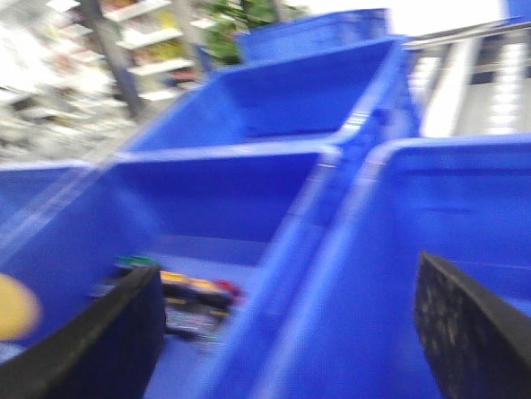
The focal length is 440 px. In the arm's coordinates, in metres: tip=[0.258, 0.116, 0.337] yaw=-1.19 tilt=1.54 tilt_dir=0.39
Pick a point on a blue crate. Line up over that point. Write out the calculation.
Blue crate: pixel (478, 201)
Going straight down, the gripper lands: below the picture
Offset right in the picture ≈ 0.141 m
Offset up in the picture ≈ 0.290 m
Picture right, in the arm's axes = (cos(yaw), sin(yaw)) = (cos(-1.19), sin(-1.19)) = (0.372, -0.928)
Picture up, in the arm's axes = (-sin(yaw), cos(yaw)) = (0.928, 0.372)
Move = offset right × picture right + offset up × picture up = 0.141 × (0.372, -0.928) + 0.290 × (0.928, 0.372) = (0.322, -0.023) m
New position = tip + move = (0.258, 0.116) + (0.322, -0.023) = (0.580, 0.093) m
Distance to move = √(0.322² + (-0.023)²) = 0.323 m
Lined up already (within 0.02 m)? 0.323 ≥ 0.02, so no
